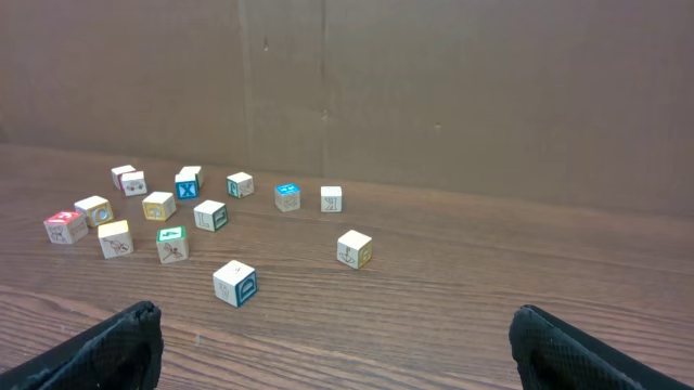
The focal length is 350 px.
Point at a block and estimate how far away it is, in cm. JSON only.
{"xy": [234, 280], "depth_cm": 34.2}
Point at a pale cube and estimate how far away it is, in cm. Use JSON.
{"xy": [159, 202], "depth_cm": 48.4}
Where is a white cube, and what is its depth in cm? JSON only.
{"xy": [352, 243], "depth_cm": 40.6}
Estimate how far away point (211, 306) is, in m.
0.351
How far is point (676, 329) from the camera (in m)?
0.337
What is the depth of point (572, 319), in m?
0.346
